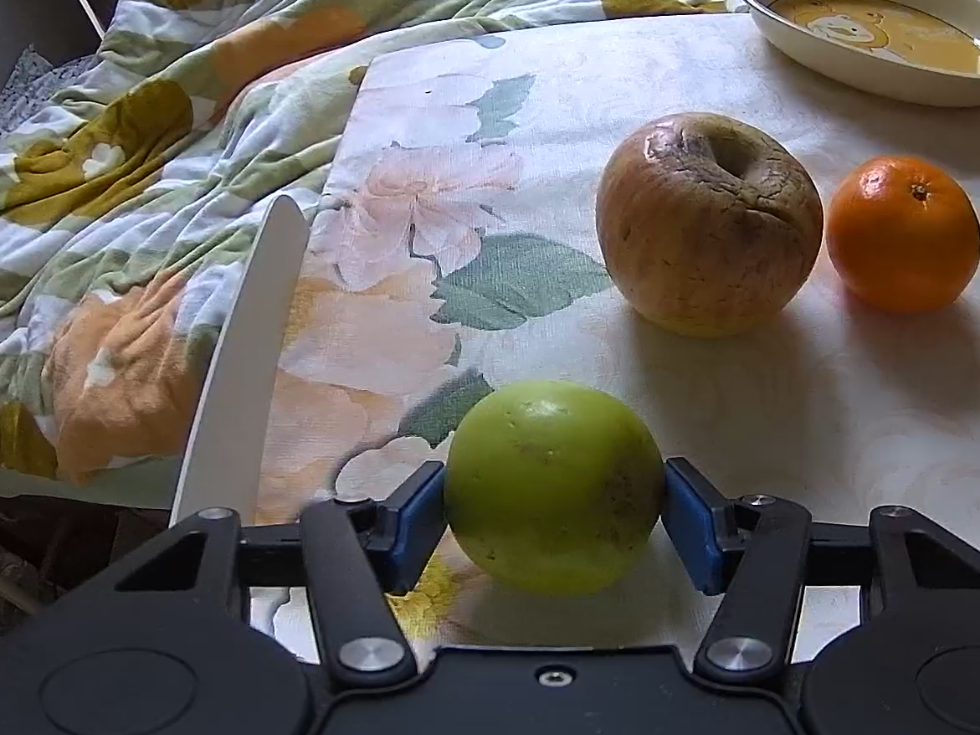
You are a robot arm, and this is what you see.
Q: For a 2cm opening, is the green apple seen at <553, 482> narrow enough?
A: No
Q: Please tell me the depth of the plate as seen from the camera. In centimetres, please. Number only.
A: 33.3
Q: Ranking the flowered quilt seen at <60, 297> and the green apple seen at <553, 482> by distance from the camera, which comes out farther?
A: flowered quilt
Q: What's the straight distance from the plate seen at <883, 29> over to the flowered quilt seen at <60, 297> in centimetres? Number only.
A: 81.8
